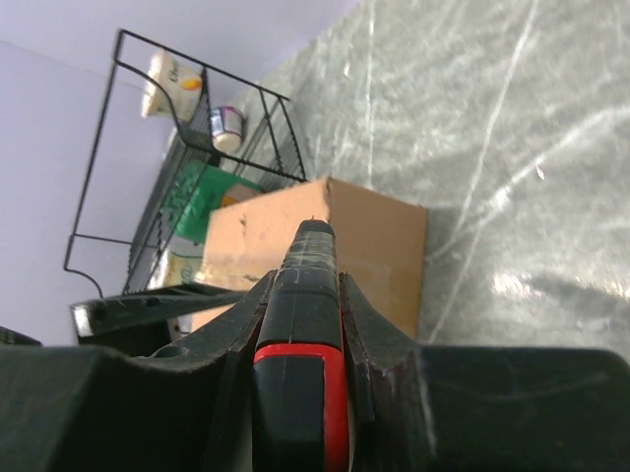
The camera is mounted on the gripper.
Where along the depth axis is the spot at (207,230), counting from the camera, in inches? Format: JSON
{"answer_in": 21.1}

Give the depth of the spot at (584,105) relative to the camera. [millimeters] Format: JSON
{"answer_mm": 246}

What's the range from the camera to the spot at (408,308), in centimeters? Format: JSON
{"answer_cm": 31.8}

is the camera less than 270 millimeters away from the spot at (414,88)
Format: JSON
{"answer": false}

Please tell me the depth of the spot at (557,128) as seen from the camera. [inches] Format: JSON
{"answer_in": 10.1}

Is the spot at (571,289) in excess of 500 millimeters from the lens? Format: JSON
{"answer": false}

